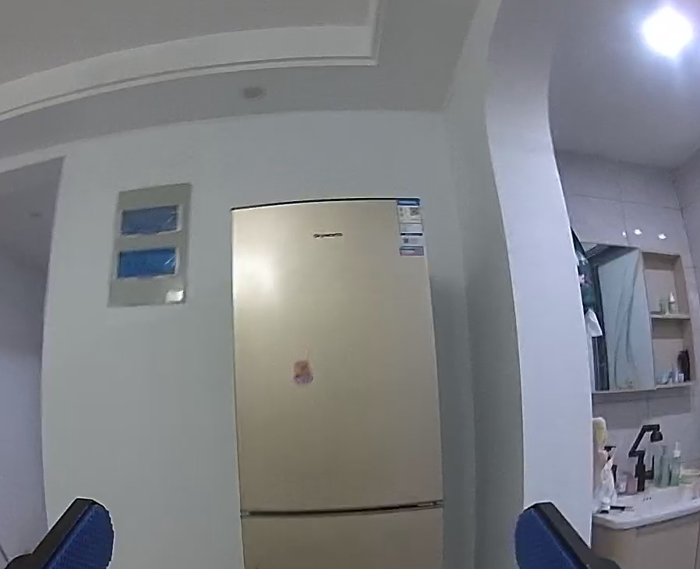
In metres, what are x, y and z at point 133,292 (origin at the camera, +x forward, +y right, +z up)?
(1.690, -0.817, -0.012)

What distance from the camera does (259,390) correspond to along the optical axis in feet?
3.708

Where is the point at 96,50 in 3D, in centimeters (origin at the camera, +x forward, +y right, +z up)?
(155.6, -96.6, 98.5)

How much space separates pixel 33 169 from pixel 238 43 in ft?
3.857

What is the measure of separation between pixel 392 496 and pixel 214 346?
877 mm

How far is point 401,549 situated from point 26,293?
3.346 meters

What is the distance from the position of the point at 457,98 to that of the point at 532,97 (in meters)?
0.341

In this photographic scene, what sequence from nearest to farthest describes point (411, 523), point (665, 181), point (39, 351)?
1. point (411, 523)
2. point (665, 181)
3. point (39, 351)

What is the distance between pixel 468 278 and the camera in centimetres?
172.0

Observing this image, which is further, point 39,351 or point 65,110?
point 39,351

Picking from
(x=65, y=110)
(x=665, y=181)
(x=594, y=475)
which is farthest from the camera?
(x=665, y=181)

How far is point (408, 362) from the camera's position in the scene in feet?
3.839

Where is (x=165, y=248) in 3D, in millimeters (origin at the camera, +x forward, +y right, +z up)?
(1744, -701, 155)

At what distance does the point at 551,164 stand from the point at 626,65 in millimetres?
557

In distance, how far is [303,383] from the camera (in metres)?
1.140

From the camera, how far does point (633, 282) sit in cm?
178.9

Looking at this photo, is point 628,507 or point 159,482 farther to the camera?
point 159,482

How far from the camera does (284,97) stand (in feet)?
6.070

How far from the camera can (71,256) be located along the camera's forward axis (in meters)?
1.721

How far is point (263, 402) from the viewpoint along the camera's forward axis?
3.683ft

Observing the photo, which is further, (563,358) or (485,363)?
(485,363)

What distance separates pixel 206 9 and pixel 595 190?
1744mm

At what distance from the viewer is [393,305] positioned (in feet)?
3.962
